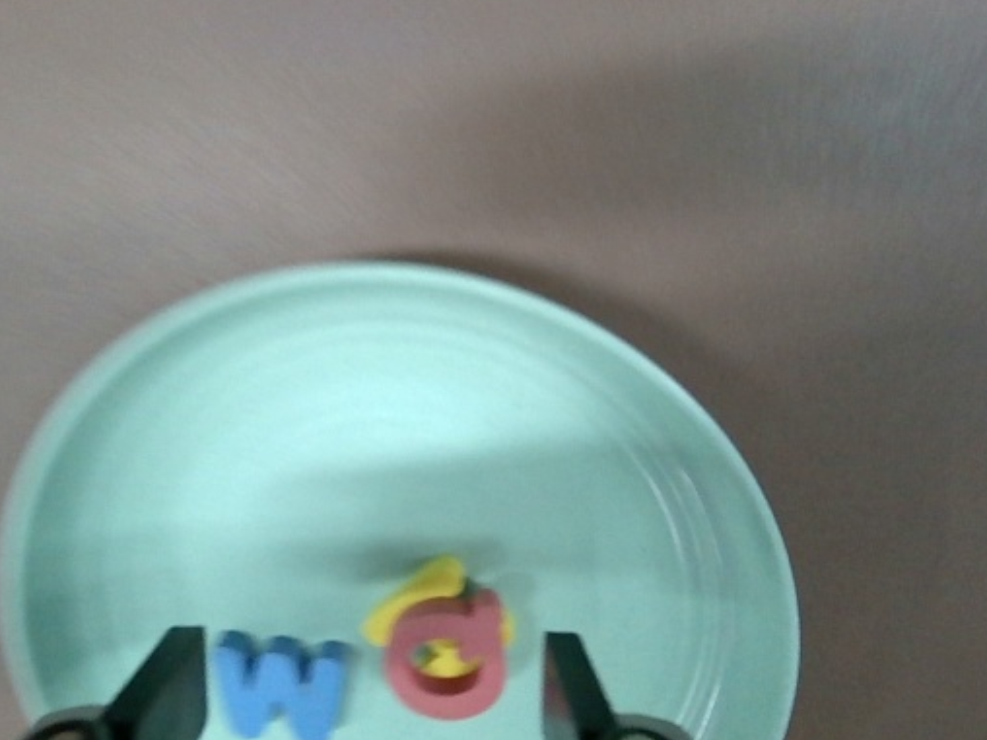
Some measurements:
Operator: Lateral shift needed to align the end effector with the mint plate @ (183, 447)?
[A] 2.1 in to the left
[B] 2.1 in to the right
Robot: A
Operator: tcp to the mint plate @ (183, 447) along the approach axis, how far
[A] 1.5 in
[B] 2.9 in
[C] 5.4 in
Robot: A
